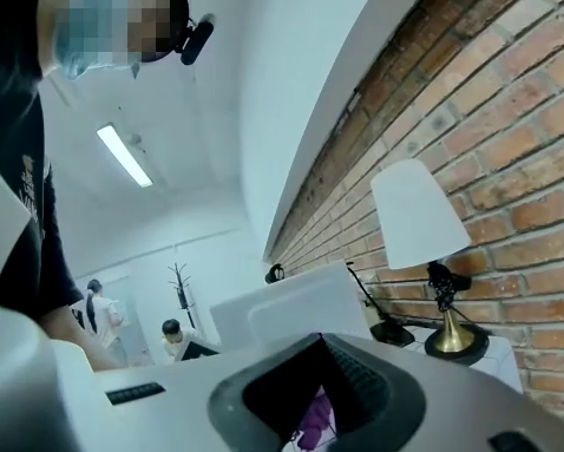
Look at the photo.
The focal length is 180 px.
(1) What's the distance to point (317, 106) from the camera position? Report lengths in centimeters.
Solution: roughly 46.6 centimeters
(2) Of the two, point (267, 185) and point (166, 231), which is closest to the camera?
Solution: point (267, 185)
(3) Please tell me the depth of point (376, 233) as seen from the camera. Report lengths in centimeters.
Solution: roughly 51.5 centimeters
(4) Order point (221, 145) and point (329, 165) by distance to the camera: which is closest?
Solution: point (329, 165)
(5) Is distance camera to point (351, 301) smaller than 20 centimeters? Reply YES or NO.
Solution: NO
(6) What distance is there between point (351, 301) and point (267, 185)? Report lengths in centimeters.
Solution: roughly 104.4 centimeters
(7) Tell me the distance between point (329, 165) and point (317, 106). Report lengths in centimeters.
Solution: roughly 27.6 centimeters
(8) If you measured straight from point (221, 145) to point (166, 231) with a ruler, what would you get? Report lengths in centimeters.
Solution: roughly 178.0 centimeters
